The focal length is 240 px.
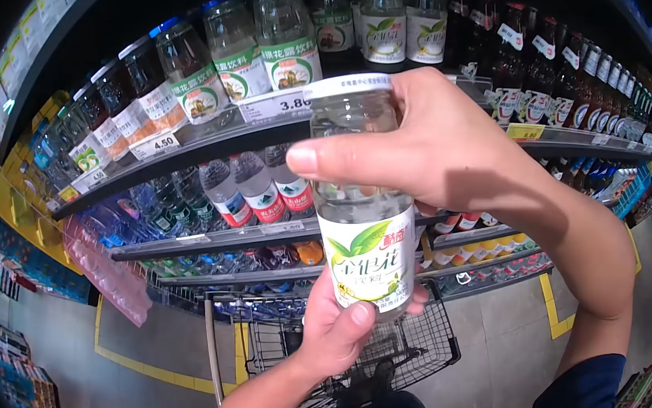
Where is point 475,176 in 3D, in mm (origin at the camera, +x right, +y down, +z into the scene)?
(66, -13, 93)

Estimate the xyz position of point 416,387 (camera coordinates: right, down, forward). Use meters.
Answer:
(0.542, 1.088, 1.072)

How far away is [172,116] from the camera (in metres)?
0.26

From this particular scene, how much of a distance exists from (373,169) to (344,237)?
0.05 meters

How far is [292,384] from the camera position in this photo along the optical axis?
196 millimetres

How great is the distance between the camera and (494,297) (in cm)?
128.3

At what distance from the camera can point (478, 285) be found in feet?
3.85

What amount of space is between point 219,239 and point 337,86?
51.5cm

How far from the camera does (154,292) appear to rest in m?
0.78

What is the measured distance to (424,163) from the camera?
0.315 feet

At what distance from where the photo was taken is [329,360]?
16.5 cm

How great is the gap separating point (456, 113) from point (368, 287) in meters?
0.11

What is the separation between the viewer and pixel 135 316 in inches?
26.05

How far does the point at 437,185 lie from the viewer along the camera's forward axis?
3.90 inches

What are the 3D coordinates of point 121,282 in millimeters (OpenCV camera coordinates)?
(-746, 266, 612)
